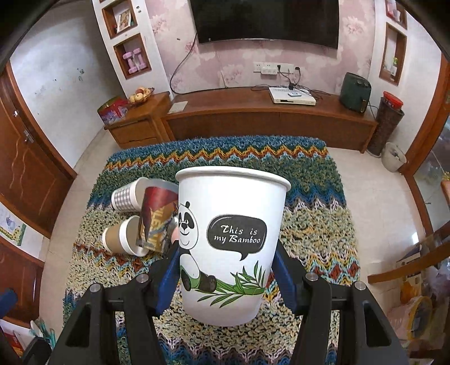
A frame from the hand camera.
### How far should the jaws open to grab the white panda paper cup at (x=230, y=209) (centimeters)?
5.1

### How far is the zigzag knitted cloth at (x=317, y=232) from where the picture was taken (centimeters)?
27.3

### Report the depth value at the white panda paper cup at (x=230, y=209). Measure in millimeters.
76

